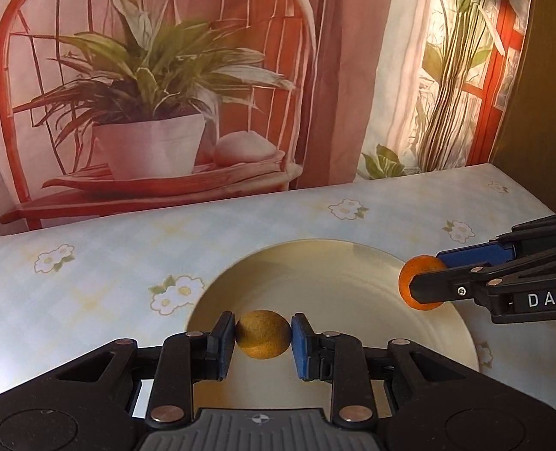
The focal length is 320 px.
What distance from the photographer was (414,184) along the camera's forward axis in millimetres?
414

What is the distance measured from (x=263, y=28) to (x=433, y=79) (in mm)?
316

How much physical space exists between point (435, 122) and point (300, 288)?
467mm

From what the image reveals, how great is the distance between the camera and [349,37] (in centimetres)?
37.7

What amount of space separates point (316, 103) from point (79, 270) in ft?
1.192

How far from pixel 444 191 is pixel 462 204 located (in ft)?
0.112

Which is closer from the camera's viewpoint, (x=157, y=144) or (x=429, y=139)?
(x=157, y=144)

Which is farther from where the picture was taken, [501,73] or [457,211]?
[501,73]

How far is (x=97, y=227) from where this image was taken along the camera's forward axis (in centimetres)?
29.8

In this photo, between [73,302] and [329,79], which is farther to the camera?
[329,79]

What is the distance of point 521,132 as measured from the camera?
570 mm

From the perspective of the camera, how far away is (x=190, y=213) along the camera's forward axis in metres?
0.327

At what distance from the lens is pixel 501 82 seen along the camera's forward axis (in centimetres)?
51.4

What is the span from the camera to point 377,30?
0.383 metres

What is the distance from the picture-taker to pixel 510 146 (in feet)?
1.974

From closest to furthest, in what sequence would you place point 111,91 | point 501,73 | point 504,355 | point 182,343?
point 182,343 → point 504,355 → point 111,91 → point 501,73

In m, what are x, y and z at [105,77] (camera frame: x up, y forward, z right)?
(0.174, 0.302, -0.194)

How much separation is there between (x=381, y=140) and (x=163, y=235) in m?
0.399

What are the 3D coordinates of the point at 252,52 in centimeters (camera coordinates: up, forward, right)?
(21.0, 34.8, -2.8)

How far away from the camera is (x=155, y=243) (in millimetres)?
283

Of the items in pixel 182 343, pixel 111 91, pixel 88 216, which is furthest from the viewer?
pixel 88 216

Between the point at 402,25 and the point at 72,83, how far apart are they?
0.454 meters

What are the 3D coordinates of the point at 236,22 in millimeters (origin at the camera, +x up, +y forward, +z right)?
(236, 316, -45)
